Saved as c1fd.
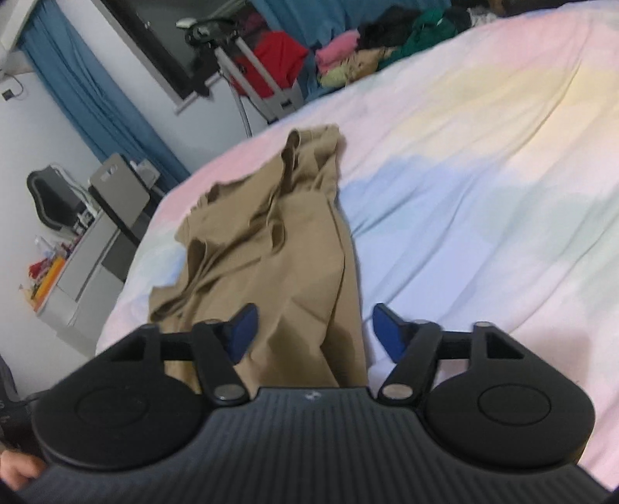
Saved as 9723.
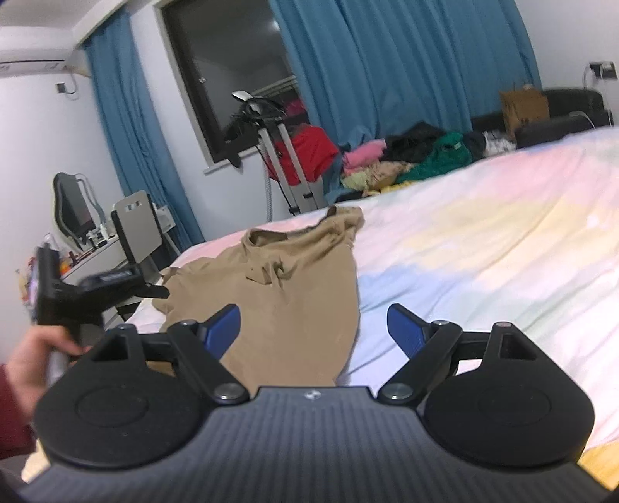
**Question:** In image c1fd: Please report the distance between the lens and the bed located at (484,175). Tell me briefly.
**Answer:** 24.0 cm from the camera.

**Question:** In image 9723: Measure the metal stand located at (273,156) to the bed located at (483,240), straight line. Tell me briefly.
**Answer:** 104.0 cm or so.

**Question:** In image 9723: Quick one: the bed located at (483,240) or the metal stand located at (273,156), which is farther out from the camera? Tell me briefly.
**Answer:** The metal stand is farther.

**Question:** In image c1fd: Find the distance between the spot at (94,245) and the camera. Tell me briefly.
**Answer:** I'd say 108.7 cm.

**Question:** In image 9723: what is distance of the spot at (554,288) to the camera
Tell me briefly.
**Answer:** About 26.0 cm.

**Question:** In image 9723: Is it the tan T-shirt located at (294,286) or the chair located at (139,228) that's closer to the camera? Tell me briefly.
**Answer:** The tan T-shirt is in front.

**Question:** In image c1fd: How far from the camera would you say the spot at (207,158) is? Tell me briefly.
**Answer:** Looks like 181.4 cm.

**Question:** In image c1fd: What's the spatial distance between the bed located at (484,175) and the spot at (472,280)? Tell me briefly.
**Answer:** About 11.8 cm, straight-line.

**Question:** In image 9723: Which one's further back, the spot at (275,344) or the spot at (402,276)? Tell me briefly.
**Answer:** the spot at (402,276)

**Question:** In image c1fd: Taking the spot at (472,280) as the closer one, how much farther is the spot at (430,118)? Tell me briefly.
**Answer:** My estimate is 14.8 cm.

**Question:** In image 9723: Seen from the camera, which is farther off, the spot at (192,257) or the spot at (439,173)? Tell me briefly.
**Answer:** The spot at (439,173) sits farther back.

